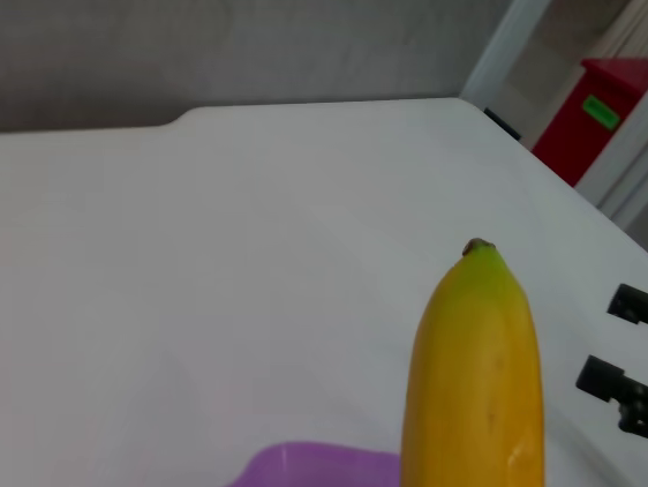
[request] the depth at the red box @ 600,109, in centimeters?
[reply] Around 182.5 cm
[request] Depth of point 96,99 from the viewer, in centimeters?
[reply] Around 63.2 cm
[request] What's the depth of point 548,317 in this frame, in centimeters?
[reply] Around 63.8 cm
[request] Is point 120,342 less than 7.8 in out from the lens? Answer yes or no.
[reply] No
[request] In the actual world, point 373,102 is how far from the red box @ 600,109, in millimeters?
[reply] Around 1176 mm
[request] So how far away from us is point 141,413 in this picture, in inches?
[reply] Around 16.1 in
